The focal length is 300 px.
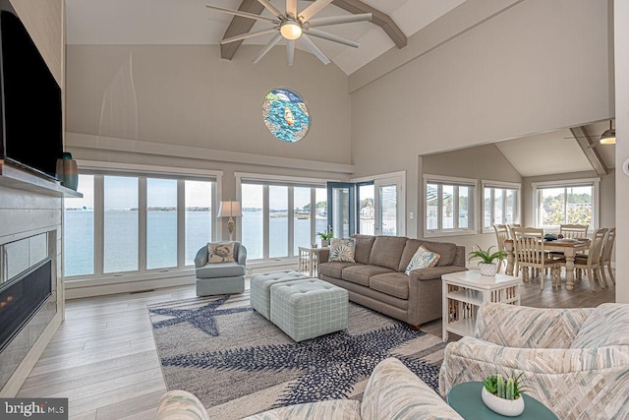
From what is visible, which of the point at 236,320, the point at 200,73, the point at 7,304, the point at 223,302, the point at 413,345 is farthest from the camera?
the point at 200,73

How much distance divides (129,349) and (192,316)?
887 mm

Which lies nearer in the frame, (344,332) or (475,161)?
(344,332)

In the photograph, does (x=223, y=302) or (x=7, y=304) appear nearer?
(x=7, y=304)

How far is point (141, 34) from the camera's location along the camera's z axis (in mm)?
4820

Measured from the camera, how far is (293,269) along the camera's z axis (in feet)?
21.5

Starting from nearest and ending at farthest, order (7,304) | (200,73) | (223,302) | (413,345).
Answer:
1. (7,304)
2. (413,345)
3. (223,302)
4. (200,73)

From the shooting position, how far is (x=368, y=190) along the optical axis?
22.9 feet

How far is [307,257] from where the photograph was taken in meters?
6.12

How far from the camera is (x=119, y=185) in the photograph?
16.2 feet

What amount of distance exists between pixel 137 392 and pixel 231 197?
398cm

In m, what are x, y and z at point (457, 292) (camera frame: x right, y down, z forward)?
(1.49, 0.86, 3.13)

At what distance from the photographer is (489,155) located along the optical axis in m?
7.43

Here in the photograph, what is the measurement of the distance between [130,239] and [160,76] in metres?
2.83

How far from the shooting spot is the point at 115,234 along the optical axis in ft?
16.2

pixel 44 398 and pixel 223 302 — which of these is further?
pixel 223 302

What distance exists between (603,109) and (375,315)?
346 centimetres

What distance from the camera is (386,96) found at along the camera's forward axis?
6277mm

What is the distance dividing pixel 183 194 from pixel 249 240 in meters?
1.55

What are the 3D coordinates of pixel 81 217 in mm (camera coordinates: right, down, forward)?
(-3634, 122, 4684)

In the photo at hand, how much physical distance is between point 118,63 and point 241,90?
204 centimetres

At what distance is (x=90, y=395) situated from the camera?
7.07 ft

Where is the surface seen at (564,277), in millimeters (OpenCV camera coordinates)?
(4742, 1286, 5703)
